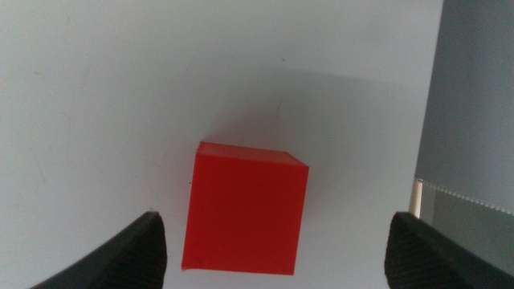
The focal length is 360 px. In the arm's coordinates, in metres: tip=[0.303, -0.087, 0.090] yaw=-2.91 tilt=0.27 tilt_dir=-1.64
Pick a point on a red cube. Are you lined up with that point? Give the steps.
Red cube: pixel (244, 206)
Spot straight below the gripper: (267, 212)
Error right in the image ~ -0.009 m
Error up in the image ~ 0.003 m
Image right, in the arm's axes = (cos(yaw), sin(yaw)) = (cos(-2.91), sin(-2.91)) = (-0.973, -0.230)
Image up, in the arm's axes = (-sin(yaw), cos(yaw)) = (0.230, -0.973)
Move = error right * image right + error up * image up = -0.009 * (-0.973, -0.230) + 0.003 * (0.230, -0.973) = (0.009, -0.001) m
New position = tip + move = (0.303, -0.087) + (0.009, -0.001) = (0.312, -0.088) m
Distance to move = sqrt(0.009**2 + (-0.001)**2) = 0.009 m
Lined up (within 0.02 m)? 0.009 < 0.02, so yes
